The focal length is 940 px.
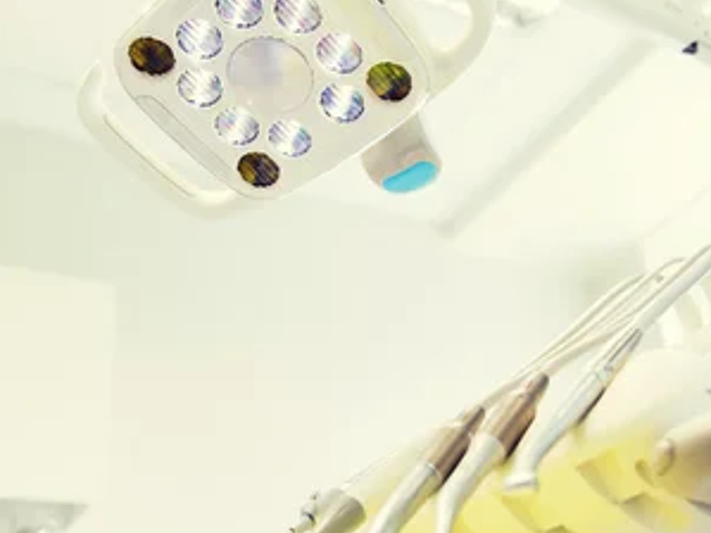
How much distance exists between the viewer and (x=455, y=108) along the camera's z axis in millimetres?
2268

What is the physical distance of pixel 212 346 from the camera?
229 centimetres

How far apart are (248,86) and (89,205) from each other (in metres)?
1.63

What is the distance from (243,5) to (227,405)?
161cm

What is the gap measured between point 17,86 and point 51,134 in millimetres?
175

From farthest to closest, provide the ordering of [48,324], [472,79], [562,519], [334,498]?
[472,79] > [48,324] > [334,498] > [562,519]

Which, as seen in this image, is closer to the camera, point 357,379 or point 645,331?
point 645,331

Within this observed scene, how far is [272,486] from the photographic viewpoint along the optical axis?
7.20ft

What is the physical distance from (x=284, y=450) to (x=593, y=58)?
1.17 m

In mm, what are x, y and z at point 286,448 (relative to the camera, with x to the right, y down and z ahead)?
(-162, 434, 2253)

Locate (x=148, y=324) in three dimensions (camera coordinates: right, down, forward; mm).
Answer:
(-479, 136, 2234)

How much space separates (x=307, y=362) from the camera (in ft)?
7.83

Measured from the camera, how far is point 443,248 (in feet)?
9.04

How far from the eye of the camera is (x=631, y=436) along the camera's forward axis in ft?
1.74

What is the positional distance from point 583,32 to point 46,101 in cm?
124

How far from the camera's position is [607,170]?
246cm

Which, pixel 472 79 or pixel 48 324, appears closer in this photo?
pixel 48 324

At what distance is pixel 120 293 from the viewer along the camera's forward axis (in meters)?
2.24

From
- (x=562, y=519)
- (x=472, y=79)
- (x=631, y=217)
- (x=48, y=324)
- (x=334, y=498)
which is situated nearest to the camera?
(x=562, y=519)

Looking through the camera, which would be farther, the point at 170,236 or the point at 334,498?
the point at 170,236

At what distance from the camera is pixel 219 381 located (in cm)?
225

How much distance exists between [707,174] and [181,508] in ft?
5.26

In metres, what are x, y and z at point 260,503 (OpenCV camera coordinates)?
(-0.21, 0.54, 2.16)
